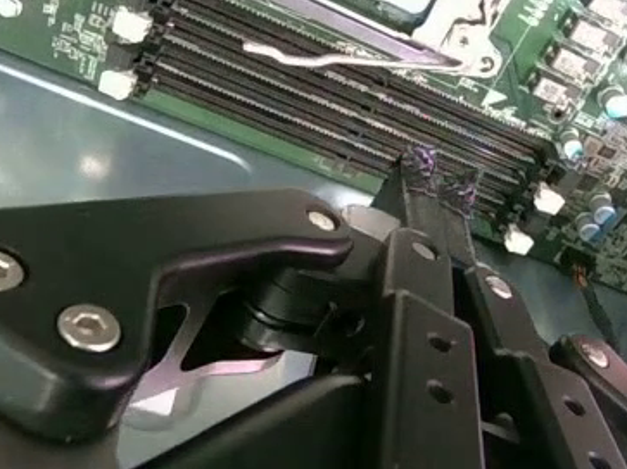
Depth comparison of point column 228, row 62 and point column 137, row 290: the farther is point column 228, row 62.
Point column 258, row 264 and point column 102, row 176 differ in depth, and the closer of them is point column 258, row 264.
Of point column 444, row 454 and point column 135, row 11, the one with the larger depth is point column 135, row 11.
The depth of point column 265, row 433 is 7.4 cm.
Between point column 137, row 290 and point column 265, row 433, the distance is 2.2 cm.
